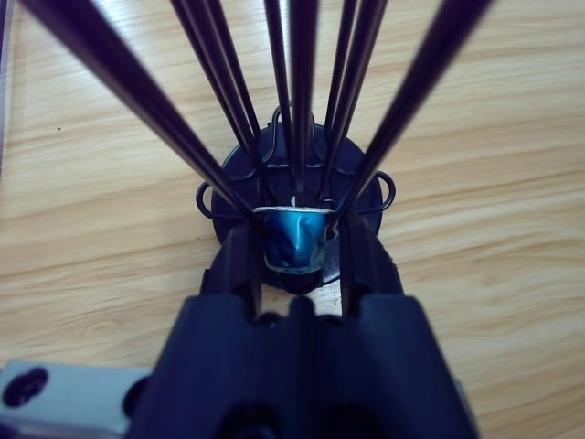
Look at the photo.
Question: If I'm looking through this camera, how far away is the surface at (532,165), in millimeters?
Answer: 193 mm or so.

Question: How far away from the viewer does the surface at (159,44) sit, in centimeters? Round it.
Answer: I'd estimate 20 cm.

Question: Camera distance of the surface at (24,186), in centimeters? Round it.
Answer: Estimated at 18 cm.

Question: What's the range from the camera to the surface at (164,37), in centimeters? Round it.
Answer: I'd estimate 20 cm.

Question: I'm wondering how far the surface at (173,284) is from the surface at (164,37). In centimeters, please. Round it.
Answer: I'd say 18 cm.

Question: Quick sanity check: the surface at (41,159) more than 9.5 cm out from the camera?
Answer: yes

